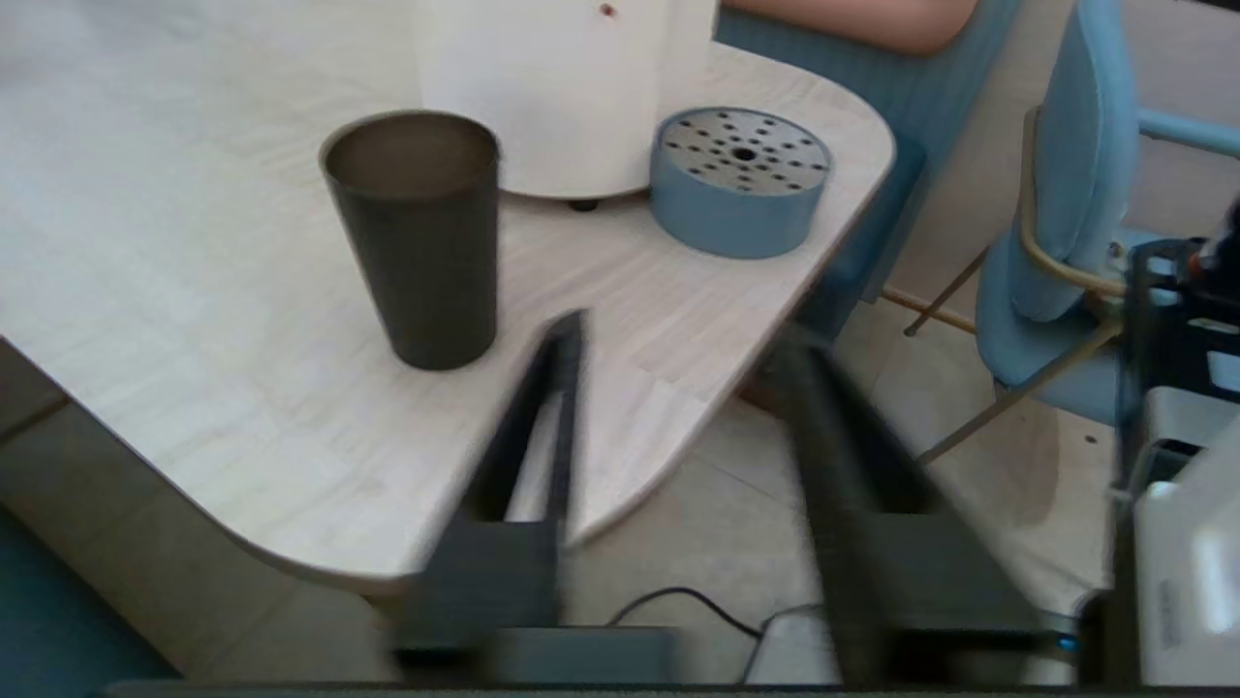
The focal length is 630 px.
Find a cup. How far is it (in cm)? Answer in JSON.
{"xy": [417, 238], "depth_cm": 28.2}
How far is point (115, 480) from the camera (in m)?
1.19
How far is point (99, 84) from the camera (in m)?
0.60
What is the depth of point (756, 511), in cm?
123.9
